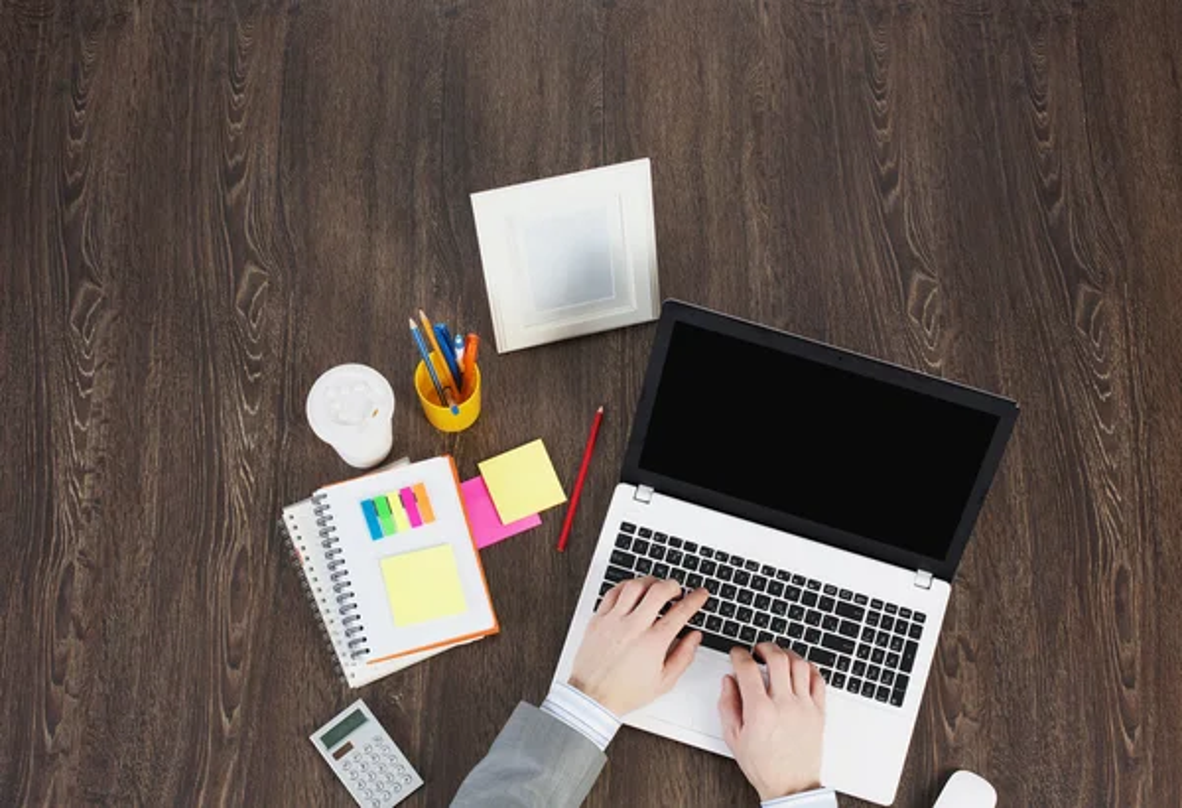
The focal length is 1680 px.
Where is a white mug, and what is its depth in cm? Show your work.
Position in the image: (353, 412)
Endpoints: (335, 367), (373, 466)
Size in the image = √((373 − 335)² + (466 − 367)²) = 106 px
True size ≈ 11.1 cm
Distance from the camera = focal length × true size ÷ size in the image = 1680 × 11.1 ÷ 106 = 175.9 cm
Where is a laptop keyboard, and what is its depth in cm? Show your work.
Position in the image: (781, 613)
Endpoints: (615, 546), (915, 661)
Size in the image = √((915 − 615)² + (661 − 546)²) = 321 px
True size ≈ 33.7 cm
Distance from the camera = focal length × true size ÷ size in the image = 1680 × 33.7 ÷ 321 = 176.4 cm
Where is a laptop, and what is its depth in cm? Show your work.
Position in the image: (800, 523)
Endpoints: (745, 322), (879, 803)
Size in the image = √((879 − 745)² + (803 − 322)²) = 499 px
True size ≈ 52.0 cm
Distance from the camera = focal length × true size ÷ size in the image = 1680 × 52.0 ÷ 499 = 175.1 cm
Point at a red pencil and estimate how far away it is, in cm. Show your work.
Position in the image: (580, 481)
Endpoints: (560, 550), (601, 406)
Size in the image = √((601 − 560)² + (550 − 406)²) = 150 px
True size ≈ 16.1 cm
Distance from the camera = focal length × true size ÷ size in the image = 1680 × 16.1 ÷ 150 = 180.3 cm
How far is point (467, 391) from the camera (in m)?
1.809
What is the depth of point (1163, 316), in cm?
190.6
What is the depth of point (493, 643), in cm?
178.1
